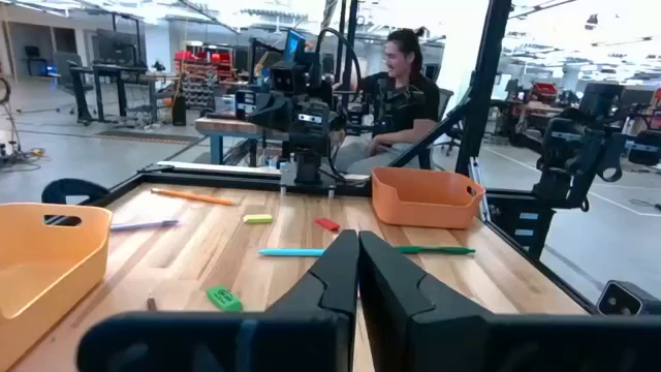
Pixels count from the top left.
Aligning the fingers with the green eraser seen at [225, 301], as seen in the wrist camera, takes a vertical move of 7 in down.
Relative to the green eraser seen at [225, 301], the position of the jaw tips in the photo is higher.
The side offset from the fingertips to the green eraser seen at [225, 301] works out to 5 in to the left.
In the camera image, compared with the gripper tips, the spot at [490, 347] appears lower.
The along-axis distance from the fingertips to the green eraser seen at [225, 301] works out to 8 in.
